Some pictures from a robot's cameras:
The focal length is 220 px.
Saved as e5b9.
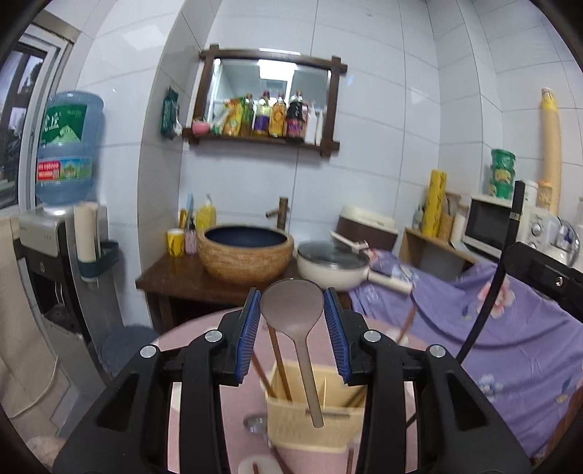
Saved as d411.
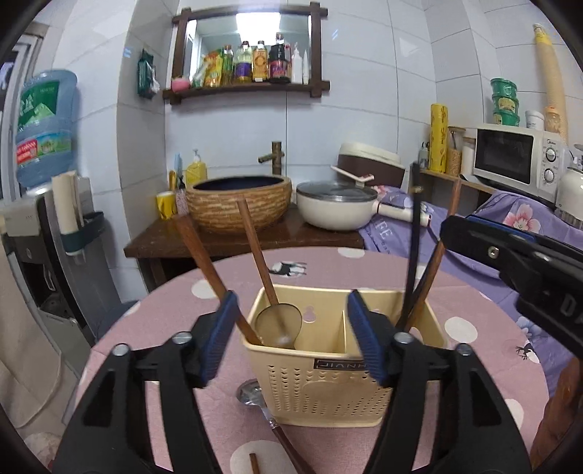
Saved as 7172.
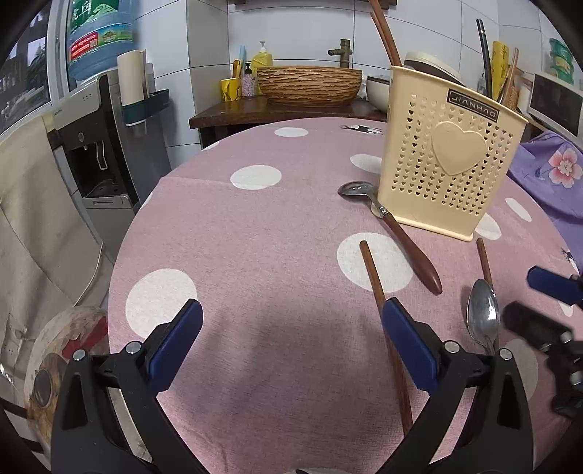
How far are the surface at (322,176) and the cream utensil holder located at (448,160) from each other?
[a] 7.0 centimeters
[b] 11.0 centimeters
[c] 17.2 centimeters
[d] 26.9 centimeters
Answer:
c
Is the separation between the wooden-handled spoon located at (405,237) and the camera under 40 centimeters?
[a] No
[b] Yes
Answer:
b
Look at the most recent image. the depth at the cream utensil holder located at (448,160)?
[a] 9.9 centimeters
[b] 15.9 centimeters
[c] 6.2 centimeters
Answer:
b
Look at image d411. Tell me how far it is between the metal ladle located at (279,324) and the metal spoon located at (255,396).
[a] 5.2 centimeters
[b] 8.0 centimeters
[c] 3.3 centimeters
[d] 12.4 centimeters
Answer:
d
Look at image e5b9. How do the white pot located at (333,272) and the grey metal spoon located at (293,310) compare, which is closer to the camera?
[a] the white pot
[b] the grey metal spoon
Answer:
b
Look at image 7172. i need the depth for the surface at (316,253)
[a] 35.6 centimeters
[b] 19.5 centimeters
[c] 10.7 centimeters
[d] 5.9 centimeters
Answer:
b
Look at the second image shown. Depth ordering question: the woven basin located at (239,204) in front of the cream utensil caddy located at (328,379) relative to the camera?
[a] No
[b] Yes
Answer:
a
